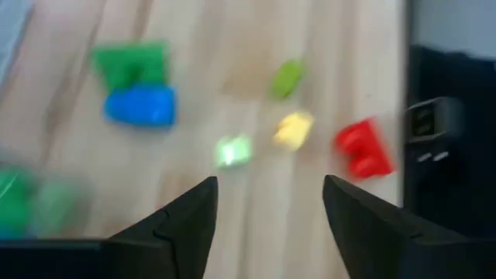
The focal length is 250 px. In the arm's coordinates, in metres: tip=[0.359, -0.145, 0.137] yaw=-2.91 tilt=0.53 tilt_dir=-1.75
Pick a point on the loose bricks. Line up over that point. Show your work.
Loose bricks: at (233, 152)
Going straight down, the gripper lands at: (227, 180)
Error right in the image ≈ 0.002 m
Error up in the image ≈ 0.026 m
Image right, in the arm's axes = (cos(yaw), sin(yaw)) = (cos(-2.91), sin(-2.91)) = (-0.973, -0.230)
Image up, in the arm's axes = (-sin(yaw), cos(yaw)) = (0.230, -0.973)
Move = error right × image right + error up × image up = 0.002 × (-0.973, -0.230) + 0.026 × (0.230, -0.973) = (0.004, -0.026) m
Target = tip + move = (0.359, -0.145) + (0.004, -0.026) = (0.363, -0.171) m
Distance to move = √(0.004² + (-0.026)²) = 0.026 m
Lined up before moving (within 0.02 m)? 0.026 ≥ 0.02, so no
